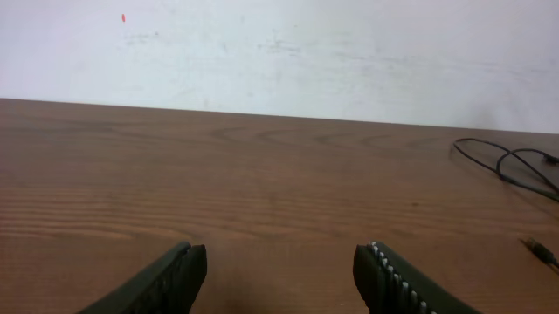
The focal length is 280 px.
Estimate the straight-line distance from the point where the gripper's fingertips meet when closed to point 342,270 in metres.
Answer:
0.229

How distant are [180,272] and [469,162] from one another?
1.990 ft

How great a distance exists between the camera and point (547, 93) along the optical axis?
0.670 metres

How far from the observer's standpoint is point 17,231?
288 millimetres

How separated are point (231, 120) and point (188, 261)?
0.506 meters

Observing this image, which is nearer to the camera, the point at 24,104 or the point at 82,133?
the point at 82,133

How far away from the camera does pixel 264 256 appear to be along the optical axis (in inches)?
11.83

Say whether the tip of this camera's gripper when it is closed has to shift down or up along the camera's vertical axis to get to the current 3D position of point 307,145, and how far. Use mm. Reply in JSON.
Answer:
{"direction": "up", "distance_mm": 56}

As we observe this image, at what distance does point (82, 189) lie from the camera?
353 millimetres

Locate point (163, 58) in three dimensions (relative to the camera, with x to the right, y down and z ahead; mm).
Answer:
(-225, -188, 538)

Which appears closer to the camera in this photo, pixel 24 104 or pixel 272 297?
pixel 272 297

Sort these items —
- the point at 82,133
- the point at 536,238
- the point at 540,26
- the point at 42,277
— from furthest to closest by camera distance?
the point at 540,26 → the point at 82,133 → the point at 536,238 → the point at 42,277

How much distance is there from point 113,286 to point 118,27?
0.454 m

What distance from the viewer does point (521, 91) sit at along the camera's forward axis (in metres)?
0.658

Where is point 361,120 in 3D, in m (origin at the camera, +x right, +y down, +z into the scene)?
(0.182, -0.084, 0.651)

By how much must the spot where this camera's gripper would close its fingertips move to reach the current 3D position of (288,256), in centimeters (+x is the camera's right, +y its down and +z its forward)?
(0.8, 7.3, 20.9)

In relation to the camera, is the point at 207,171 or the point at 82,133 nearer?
the point at 207,171

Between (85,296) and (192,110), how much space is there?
1.366 feet

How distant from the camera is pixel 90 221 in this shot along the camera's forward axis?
1.025 ft

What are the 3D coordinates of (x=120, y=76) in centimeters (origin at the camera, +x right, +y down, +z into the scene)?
(-31.2, -15.8, 54.6)

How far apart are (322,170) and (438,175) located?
0.676 feet

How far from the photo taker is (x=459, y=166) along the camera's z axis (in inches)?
20.83

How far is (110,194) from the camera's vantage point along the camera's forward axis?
0.351 meters

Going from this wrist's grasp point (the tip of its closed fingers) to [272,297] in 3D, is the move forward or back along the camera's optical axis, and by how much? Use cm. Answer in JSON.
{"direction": "forward", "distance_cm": 16.7}

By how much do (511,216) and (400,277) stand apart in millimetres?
464

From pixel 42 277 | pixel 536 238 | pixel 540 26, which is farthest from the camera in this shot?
pixel 540 26

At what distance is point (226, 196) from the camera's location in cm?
37.6
